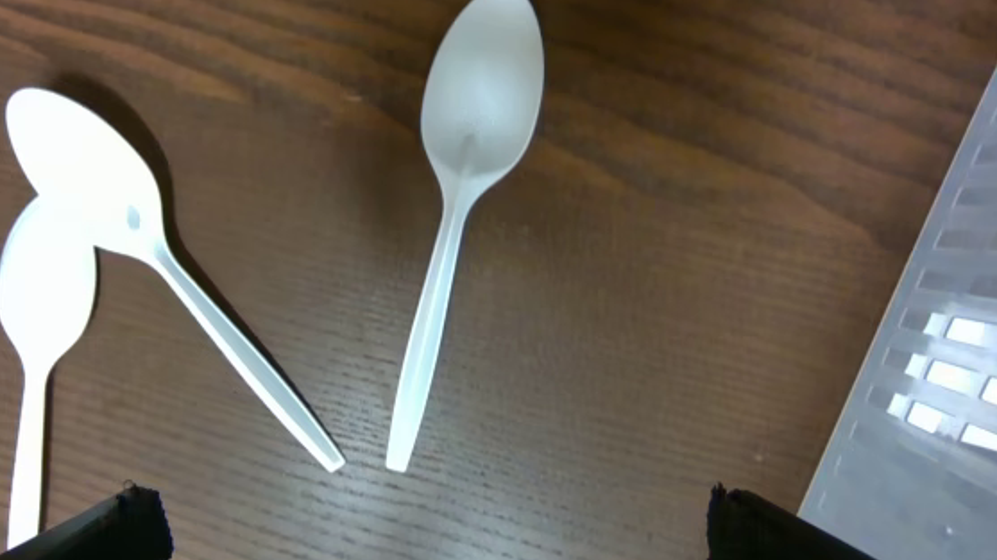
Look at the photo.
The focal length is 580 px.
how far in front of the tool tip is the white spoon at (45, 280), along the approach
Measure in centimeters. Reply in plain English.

12.7 cm from the fingertips.

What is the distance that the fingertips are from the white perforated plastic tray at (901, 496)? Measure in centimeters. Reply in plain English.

approx 16.6 cm

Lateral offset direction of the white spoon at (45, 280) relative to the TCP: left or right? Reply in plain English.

From what I can see, left.

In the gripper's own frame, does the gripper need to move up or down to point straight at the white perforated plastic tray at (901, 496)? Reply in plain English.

Move the gripper down.

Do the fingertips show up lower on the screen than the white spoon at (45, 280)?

Yes.

